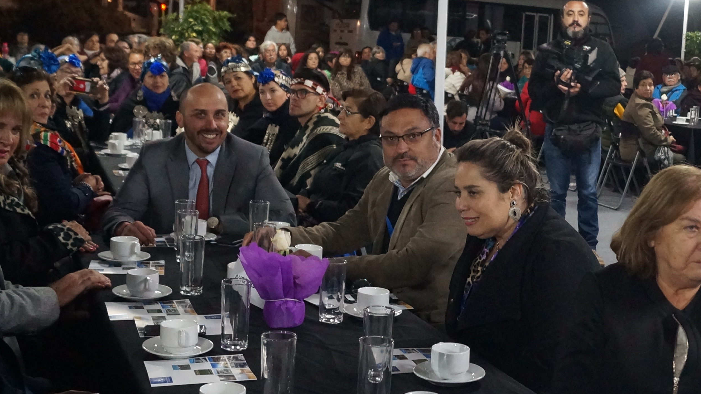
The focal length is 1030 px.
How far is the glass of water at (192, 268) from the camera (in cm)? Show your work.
Edge pixels: (193, 235), (191, 295)
Real span: about 15.7 cm
Span in the image = sqrt((193 - 191)^2 + (295 - 235)^2) = 60 px
Depth = focal length * real span / span in the image = 1030 * 15.7 / 60 = 269.5 cm
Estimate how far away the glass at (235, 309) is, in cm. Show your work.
Edge pixels: (237, 277), (233, 351)
Real span: about 17.3 cm
Span in the image = sqrt((237 - 233)^2 + (351 - 277)^2) = 74 px
Depth = focal length * real span / span in the image = 1030 * 17.3 / 74 = 240.8 cm
